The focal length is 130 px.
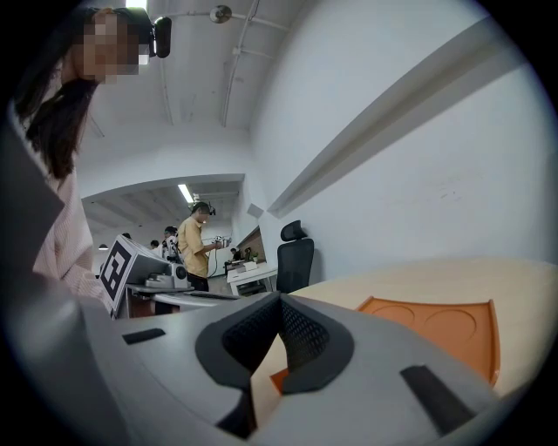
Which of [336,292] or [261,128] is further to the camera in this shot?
[261,128]

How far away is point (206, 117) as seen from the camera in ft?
5.447

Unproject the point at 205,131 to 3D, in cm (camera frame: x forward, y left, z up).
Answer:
(168.1, 120.1, 150.0)

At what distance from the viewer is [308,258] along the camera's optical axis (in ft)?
3.449

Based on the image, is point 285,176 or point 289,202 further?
point 289,202

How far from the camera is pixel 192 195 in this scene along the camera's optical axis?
10.530ft

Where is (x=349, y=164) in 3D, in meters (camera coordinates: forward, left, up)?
(0.726, -0.435, 0.377)

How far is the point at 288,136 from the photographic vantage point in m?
1.014

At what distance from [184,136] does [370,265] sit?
2.733 m

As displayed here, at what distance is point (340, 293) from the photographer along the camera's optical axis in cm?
47.5

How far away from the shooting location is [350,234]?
81.2 centimetres

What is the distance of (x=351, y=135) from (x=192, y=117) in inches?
95.72

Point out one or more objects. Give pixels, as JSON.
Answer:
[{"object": "box", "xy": [436, 327]}]

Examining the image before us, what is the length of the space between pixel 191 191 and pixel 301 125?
3.600 metres

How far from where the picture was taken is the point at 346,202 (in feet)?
2.629

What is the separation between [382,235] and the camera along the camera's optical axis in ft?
2.010

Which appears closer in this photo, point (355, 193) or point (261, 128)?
point (355, 193)

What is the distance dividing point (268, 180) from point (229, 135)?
1202 mm
